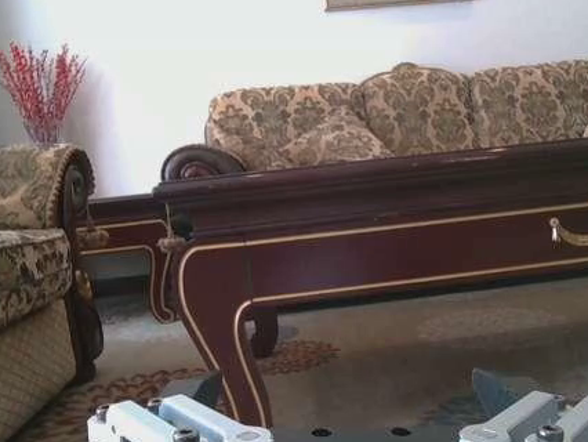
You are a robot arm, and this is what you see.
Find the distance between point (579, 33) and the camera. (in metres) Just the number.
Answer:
2.92
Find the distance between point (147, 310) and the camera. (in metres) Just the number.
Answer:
2.42
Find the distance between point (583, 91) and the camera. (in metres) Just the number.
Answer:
2.60
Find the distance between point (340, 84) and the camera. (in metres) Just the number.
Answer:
2.64
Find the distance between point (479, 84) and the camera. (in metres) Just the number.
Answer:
2.66
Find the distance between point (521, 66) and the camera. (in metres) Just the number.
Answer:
2.69
